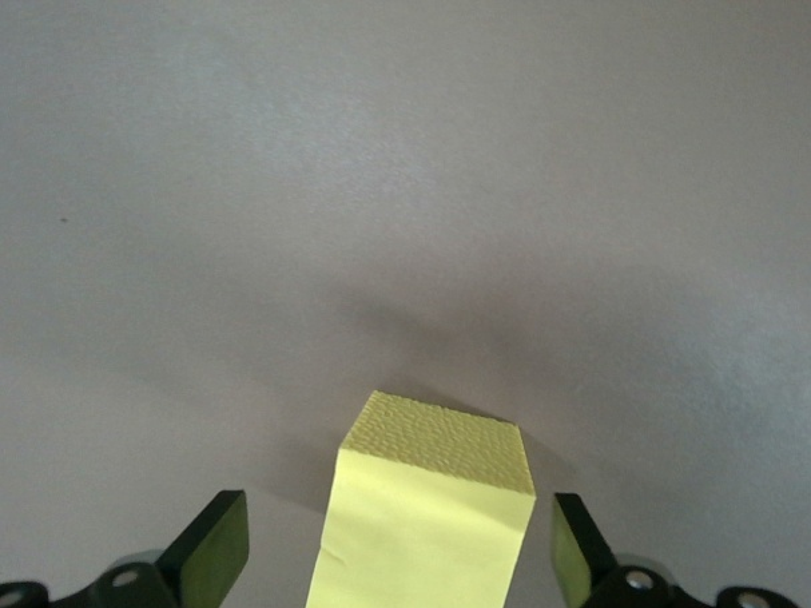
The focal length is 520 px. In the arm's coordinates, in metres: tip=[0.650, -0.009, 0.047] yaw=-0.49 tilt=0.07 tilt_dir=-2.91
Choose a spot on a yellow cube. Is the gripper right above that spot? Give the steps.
Yellow cube: pixel (421, 533)
Spot straight below the gripper: (399, 522)
Offset right in the picture ≈ 0.007 m
Offset up in the picture ≈ -0.001 m
Picture right, in the arm's axes = (cos(yaw), sin(yaw)) = (cos(-0.49), sin(-0.49)) = (0.882, -0.471)
Picture up, in the arm's axes = (-sin(yaw), cos(yaw)) = (0.471, 0.882)
Move = offset right * picture right + offset up * picture up = 0.007 * (0.882, -0.471) + (-0.001) * (0.471, 0.882) = (0.006, -0.004) m
New position = tip + move = (0.650, -0.009) + (0.006, -0.004) = (0.656, -0.013) m
Distance to move = sqrt(0.006^2 + (-0.004)^2) = 0.007 m
Lined up (within 0.02 m)? 0.007 < 0.02, so yes
